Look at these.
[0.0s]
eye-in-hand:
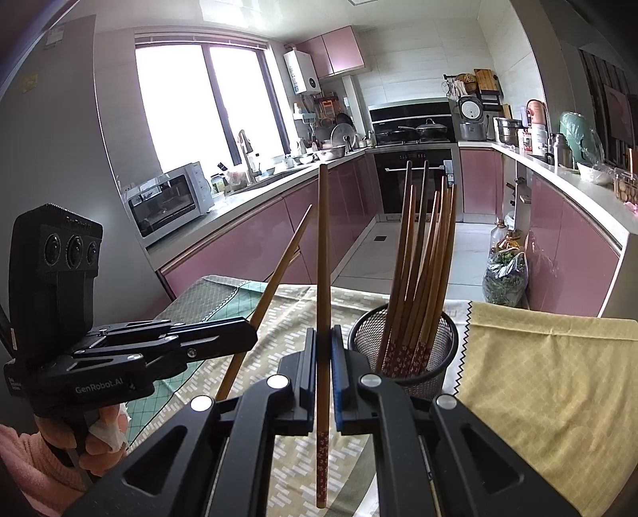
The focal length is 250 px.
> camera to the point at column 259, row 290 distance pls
0.470 metres.
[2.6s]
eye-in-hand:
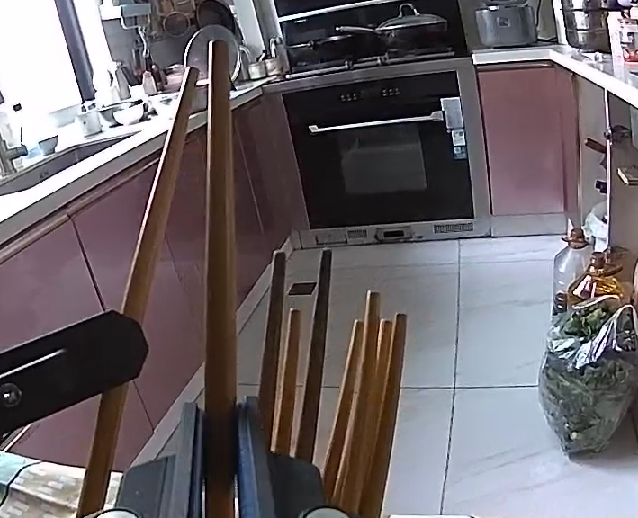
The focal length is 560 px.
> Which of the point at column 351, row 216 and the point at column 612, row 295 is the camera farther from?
The point at column 351, row 216.
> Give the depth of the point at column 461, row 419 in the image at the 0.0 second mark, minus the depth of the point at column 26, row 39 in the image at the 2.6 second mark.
-1.847 metres.
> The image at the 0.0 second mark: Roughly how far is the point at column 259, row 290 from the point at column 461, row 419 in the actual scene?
0.445 metres.
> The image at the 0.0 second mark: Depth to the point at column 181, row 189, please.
0.874 metres.
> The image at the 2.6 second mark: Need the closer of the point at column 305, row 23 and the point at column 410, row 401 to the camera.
The point at column 410, row 401.
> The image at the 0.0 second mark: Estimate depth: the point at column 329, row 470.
0.177 metres.
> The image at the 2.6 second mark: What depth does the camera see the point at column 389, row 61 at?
2.210 metres.
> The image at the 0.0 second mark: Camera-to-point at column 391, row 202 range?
2.335 metres.
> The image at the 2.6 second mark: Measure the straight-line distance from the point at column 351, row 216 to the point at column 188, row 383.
1.198 metres.
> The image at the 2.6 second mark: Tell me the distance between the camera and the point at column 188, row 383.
1.598 metres.
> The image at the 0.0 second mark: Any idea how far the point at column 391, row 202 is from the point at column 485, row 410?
2.395 metres.
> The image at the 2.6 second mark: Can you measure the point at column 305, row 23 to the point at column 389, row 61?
0.576 metres.
